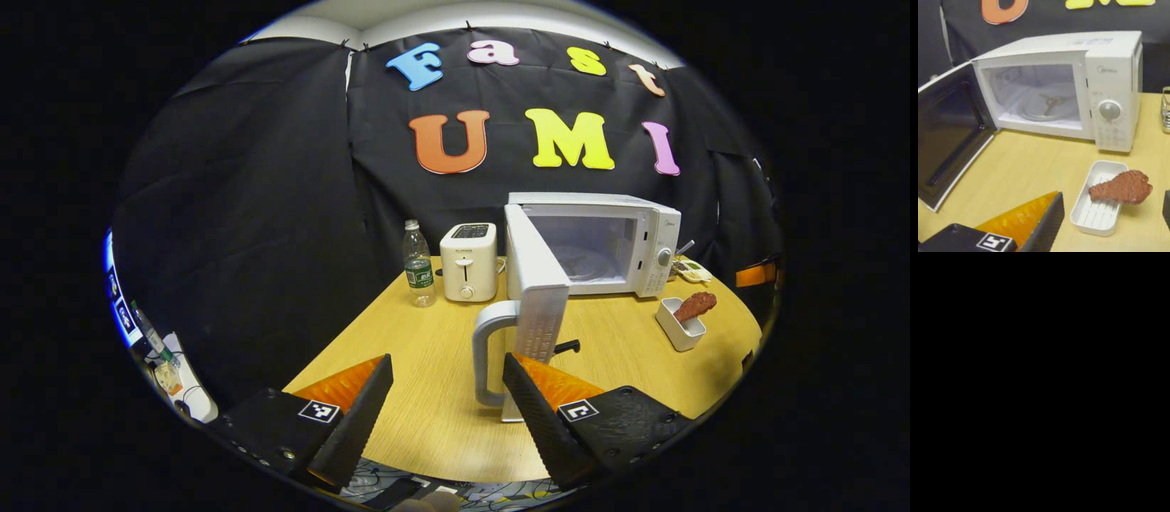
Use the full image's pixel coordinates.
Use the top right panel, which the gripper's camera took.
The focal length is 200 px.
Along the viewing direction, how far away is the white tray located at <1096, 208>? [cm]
30.8

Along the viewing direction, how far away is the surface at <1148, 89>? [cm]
72.1

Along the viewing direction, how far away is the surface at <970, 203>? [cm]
39.9

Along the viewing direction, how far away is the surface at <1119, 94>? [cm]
32.6

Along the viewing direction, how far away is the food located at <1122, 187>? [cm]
26.2

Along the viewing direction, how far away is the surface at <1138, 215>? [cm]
27.6

